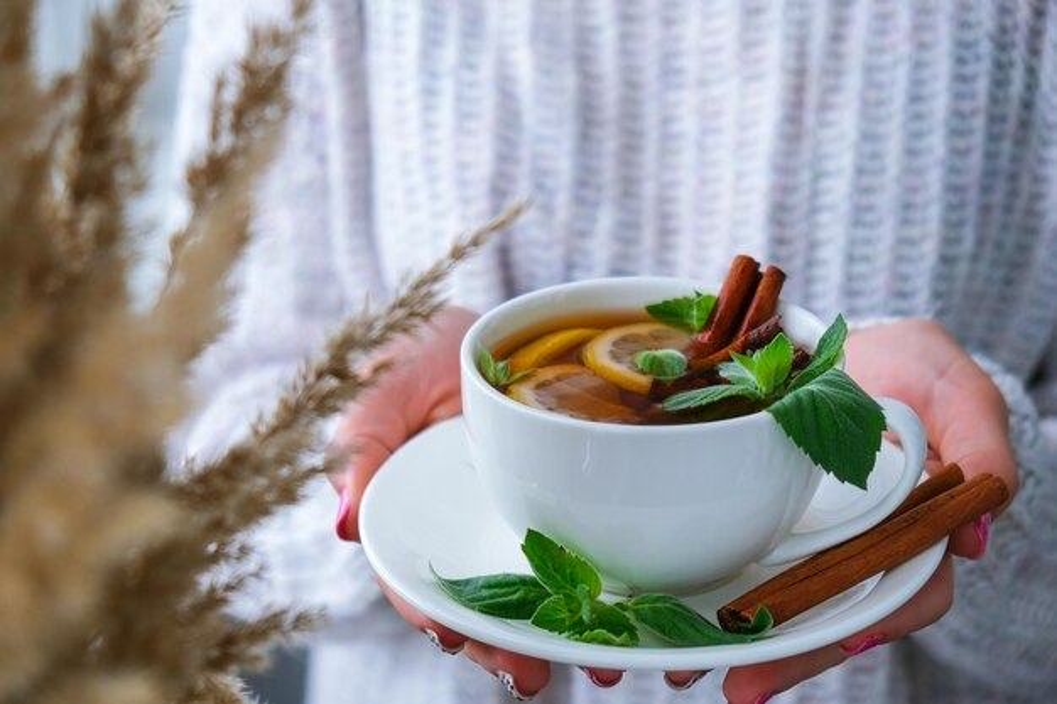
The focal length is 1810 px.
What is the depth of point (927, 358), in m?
0.61
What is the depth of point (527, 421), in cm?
47.1
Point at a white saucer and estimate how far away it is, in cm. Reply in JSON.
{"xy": [482, 544], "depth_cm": 52.5}
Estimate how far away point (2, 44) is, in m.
0.30
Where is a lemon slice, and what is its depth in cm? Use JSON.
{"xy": [571, 394], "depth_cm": 48.9}
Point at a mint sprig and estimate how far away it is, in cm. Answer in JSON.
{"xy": [583, 606], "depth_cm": 47.0}
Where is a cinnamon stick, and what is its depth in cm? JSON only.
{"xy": [870, 552], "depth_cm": 49.3}
